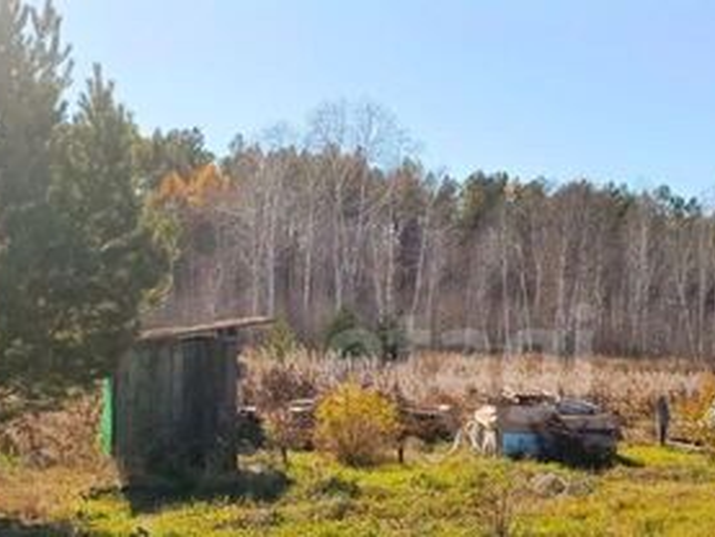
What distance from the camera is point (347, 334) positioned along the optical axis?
2918 centimetres

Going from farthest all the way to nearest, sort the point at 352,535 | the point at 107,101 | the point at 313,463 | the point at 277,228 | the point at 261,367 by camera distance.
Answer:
the point at 277,228, the point at 261,367, the point at 313,463, the point at 107,101, the point at 352,535

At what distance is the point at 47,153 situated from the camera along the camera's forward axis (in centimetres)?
1100

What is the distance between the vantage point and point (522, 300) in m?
48.4

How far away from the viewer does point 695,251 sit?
48.7 metres

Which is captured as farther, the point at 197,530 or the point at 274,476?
the point at 274,476

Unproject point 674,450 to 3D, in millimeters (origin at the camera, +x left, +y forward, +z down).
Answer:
(-4477, 17867, 2571)

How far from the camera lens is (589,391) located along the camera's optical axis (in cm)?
2223

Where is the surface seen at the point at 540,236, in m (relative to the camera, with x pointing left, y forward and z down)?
(-7.02, 48.90, -1.24)

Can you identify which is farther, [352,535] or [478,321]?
[478,321]

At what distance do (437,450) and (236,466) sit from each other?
3.97 m

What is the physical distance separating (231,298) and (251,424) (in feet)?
87.5

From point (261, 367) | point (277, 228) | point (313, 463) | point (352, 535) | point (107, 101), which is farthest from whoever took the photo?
point (277, 228)

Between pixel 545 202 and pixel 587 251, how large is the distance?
2998 mm

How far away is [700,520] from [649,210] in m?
40.1

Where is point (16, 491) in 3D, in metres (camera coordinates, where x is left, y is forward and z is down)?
(3.06, 11.91, 2.02)

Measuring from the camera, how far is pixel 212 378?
48.7 ft

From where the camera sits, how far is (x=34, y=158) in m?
10.9

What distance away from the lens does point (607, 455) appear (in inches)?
620

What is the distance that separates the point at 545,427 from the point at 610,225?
115ft

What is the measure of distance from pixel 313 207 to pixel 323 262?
9.68 ft

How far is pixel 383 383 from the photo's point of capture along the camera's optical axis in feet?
68.5

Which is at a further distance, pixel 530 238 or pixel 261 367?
pixel 530 238
